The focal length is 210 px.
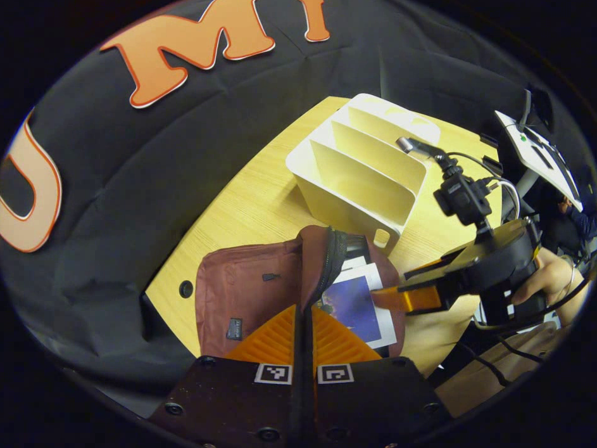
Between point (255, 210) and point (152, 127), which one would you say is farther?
point (255, 210)

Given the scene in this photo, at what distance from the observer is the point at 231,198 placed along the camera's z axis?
0.534m

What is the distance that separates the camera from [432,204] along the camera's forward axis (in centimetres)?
40.7

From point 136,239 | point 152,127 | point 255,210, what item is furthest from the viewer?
point 255,210

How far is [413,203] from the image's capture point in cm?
31.2

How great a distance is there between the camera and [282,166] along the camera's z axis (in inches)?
22.02

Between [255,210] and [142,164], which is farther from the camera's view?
[255,210]

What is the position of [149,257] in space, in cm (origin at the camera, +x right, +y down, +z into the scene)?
(-38.4, 9.5, 41.1)

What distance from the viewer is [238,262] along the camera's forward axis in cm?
37.3

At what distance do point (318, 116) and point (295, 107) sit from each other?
0.097 metres

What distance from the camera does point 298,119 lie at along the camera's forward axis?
0.664 m

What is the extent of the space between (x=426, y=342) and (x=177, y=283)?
605mm

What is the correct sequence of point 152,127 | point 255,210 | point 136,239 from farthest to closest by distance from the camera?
1. point 255,210
2. point 136,239
3. point 152,127

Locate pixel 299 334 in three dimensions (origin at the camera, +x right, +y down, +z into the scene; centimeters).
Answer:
(0.0, 7.2, 10.0)

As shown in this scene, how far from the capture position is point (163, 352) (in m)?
0.377

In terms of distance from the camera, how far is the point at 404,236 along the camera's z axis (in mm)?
386

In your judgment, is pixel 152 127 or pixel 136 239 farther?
pixel 136 239

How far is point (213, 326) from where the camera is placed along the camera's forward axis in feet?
1.034

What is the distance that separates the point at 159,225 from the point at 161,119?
278 mm

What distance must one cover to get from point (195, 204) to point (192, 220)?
0.183 ft

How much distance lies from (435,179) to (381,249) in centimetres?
29.7

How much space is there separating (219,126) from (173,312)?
542mm

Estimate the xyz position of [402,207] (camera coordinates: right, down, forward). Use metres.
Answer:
(0.198, -0.037, 0.351)
